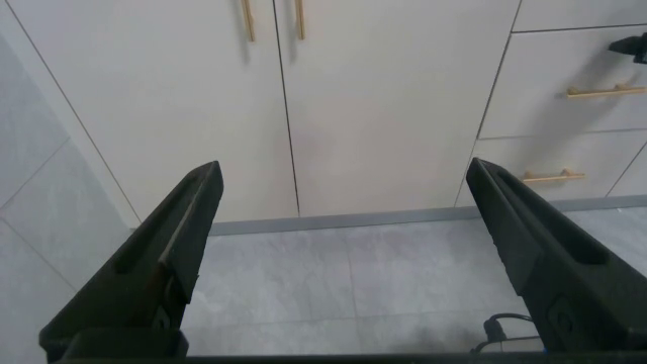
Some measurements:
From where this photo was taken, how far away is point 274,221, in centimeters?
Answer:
90.1 centimeters
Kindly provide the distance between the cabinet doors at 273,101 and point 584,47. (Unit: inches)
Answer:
24.0 inches
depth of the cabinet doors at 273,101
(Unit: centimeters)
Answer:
63.2 centimeters
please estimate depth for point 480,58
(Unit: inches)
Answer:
24.0 inches
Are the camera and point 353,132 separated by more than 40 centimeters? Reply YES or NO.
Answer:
YES
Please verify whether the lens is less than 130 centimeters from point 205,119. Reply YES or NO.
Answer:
YES
